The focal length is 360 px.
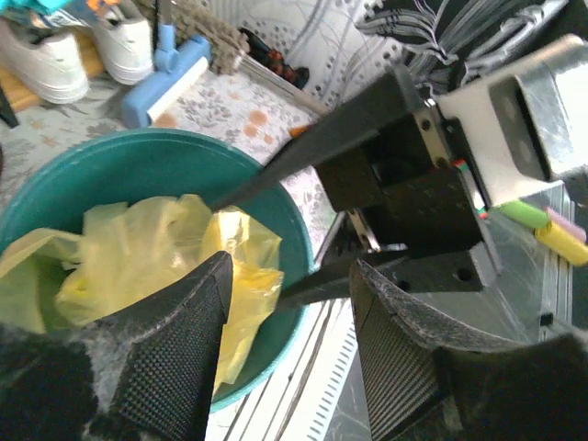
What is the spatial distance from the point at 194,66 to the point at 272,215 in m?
0.423

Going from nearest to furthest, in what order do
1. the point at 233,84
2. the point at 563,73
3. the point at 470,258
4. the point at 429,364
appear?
1. the point at 429,364
2. the point at 563,73
3. the point at 470,258
4. the point at 233,84

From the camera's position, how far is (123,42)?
1.784ft

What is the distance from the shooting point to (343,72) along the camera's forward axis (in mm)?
799

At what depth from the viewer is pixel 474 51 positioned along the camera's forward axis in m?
0.646

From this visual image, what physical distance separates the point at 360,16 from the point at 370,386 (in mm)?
756

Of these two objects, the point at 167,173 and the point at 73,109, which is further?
the point at 73,109

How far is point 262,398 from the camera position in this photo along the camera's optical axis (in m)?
0.499

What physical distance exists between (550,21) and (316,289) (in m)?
0.653

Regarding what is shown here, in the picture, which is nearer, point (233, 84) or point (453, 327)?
point (453, 327)

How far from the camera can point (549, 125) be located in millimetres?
126

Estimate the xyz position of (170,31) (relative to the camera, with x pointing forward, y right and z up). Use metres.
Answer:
(0.562, -0.197, 0.311)

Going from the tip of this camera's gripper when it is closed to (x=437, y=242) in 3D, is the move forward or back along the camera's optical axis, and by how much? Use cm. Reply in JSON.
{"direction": "forward", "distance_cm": 2.2}

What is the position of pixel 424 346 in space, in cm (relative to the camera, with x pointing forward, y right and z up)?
(6.5, 2.4, -2.2)

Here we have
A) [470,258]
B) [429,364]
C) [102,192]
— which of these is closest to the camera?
[429,364]

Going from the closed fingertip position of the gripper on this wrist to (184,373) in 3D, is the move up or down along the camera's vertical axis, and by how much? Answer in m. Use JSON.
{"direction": "down", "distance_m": 0.021}

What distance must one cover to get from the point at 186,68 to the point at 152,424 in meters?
0.663

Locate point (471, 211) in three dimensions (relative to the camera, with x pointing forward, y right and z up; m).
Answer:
(0.154, 0.077, 0.006)

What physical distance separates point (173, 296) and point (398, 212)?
4.83 inches

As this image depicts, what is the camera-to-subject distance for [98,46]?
57.5cm

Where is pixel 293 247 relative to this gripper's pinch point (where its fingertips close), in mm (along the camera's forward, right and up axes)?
(210, 1, -6)

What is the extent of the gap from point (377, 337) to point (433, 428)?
0.034 metres

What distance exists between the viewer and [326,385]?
0.524 metres

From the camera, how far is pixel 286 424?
49.9 centimetres

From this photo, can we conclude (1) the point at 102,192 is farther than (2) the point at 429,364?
Yes

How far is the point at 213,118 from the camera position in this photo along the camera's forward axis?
691 mm

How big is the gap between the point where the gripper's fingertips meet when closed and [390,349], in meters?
0.070
